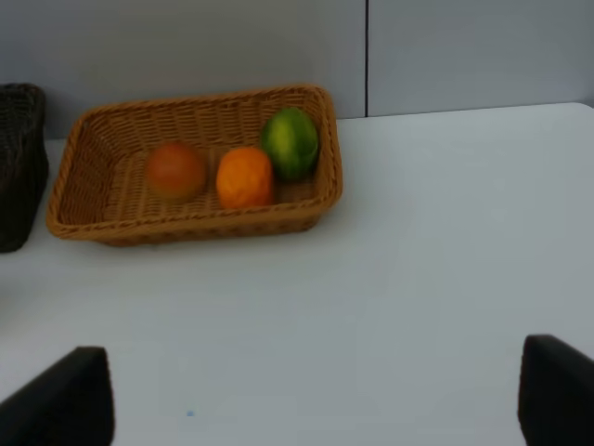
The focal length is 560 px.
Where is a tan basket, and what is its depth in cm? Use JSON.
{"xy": [187, 224], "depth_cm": 52.8}
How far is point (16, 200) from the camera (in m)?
0.585
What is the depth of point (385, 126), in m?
0.677
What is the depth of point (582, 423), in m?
0.095
